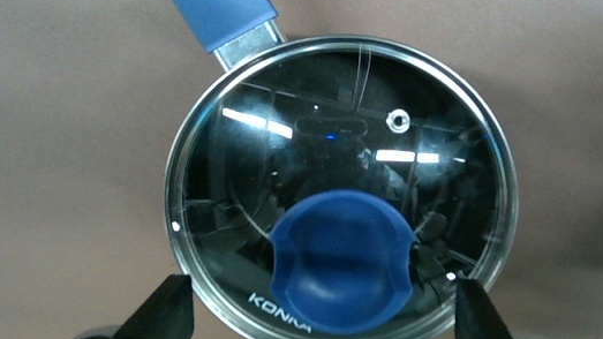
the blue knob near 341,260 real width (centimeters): 5.4
